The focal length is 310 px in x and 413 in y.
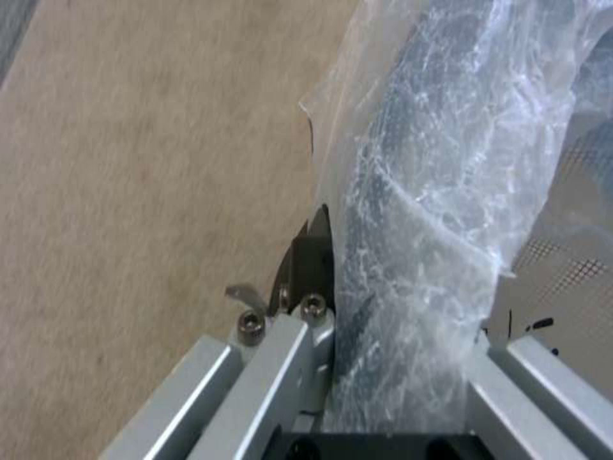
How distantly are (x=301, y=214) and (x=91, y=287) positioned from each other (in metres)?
0.254

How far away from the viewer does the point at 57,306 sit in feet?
1.134

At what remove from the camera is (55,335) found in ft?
1.112

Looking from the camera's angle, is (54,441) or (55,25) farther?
(55,25)

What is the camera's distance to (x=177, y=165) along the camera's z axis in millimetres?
397

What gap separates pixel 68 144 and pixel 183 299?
0.220 metres

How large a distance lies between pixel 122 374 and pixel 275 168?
25.1cm

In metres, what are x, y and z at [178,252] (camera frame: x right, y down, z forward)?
(-0.157, 0.017, 0.372)

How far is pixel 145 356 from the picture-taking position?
34.2 centimetres

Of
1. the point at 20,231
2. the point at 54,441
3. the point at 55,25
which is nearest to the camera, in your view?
the point at 54,441

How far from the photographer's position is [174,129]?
409 mm

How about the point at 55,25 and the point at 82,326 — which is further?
the point at 55,25

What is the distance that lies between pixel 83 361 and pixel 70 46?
0.325 m

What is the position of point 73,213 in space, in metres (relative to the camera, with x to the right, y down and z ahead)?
(-0.286, -0.018, 0.371)

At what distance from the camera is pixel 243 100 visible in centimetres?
42.8

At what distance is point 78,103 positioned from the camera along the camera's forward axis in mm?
406

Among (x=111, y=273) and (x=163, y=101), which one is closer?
(x=111, y=273)

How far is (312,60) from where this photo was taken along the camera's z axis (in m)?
0.452

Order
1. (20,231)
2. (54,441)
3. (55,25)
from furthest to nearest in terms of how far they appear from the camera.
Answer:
(55,25) > (20,231) > (54,441)

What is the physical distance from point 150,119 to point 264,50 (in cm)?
17.4

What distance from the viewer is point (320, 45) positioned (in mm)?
459

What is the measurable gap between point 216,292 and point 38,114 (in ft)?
0.983

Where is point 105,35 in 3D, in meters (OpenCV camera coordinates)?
(-0.289, -0.210, 0.433)
